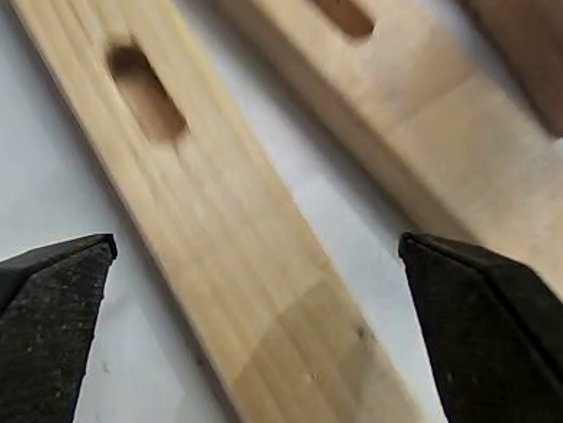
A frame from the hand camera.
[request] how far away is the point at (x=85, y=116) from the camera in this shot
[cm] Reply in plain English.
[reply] The point at (x=85, y=116) has a depth from the camera of 10.9 centimeters.
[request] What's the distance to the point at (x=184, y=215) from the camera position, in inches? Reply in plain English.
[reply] The camera is separated from the point at (x=184, y=215) by 4.2 inches.
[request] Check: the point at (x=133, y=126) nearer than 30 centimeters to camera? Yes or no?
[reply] yes
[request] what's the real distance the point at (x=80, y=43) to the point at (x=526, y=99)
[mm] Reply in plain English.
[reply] The actual distance between the point at (x=80, y=43) and the point at (x=526, y=99) is close to 139 millimeters.
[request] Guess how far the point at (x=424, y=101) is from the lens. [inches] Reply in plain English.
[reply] Measured from the camera, the point at (x=424, y=101) is 4.9 inches away.
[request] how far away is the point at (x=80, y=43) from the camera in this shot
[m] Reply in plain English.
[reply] The z-distance from the camera to the point at (x=80, y=43) is 0.113 meters.
